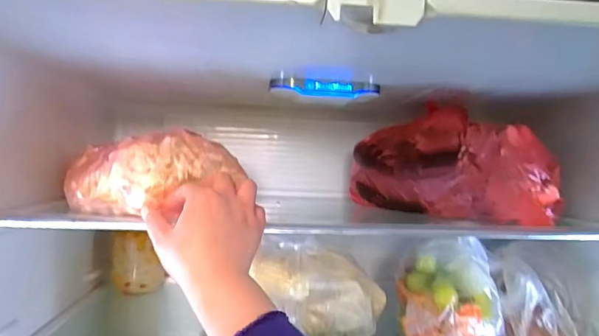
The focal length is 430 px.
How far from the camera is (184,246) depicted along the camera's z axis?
1.166ft

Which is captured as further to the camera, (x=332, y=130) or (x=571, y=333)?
(x=332, y=130)

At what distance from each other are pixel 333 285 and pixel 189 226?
23.6 centimetres

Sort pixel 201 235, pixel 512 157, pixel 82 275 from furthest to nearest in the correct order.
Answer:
pixel 82 275 > pixel 512 157 > pixel 201 235

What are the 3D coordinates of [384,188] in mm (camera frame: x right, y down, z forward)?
(119, 28, 603)

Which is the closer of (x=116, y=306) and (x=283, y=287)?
(x=283, y=287)

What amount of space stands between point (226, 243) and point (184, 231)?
38mm

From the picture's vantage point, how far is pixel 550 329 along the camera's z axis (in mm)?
507

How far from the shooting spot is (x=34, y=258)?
1.641 feet

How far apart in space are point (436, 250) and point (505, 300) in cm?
11.1

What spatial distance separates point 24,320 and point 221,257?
11.89 inches

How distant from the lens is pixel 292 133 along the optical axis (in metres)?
0.789

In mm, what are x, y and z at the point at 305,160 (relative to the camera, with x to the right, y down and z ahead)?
(12, -14, 799)

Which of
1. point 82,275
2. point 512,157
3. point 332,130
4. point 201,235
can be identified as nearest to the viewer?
point 201,235

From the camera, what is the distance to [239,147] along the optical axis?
80.3 cm

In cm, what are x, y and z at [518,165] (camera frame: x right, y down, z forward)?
(23.9, -0.3, 46.9)

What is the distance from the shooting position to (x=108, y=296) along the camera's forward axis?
694 millimetres

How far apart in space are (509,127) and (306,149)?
374 millimetres

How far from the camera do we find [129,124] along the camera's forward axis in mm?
760

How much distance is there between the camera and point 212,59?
2.385 feet

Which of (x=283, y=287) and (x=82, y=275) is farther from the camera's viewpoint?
(x=82, y=275)

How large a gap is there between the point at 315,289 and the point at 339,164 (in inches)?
11.83

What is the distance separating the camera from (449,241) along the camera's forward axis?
1.776 ft
